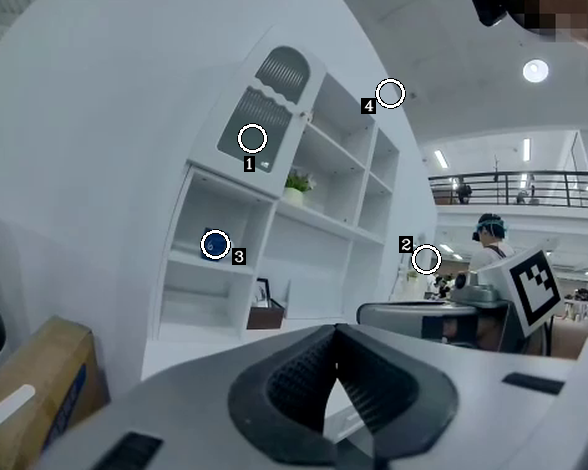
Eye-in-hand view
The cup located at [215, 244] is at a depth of 55.5 centimetres.
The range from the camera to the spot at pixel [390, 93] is 136.9 centimetres.
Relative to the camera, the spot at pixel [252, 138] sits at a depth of 55.1 centimetres.
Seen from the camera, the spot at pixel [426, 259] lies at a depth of 198.1 centimetres.
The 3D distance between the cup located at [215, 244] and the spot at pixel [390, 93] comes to 196.2 centimetres.
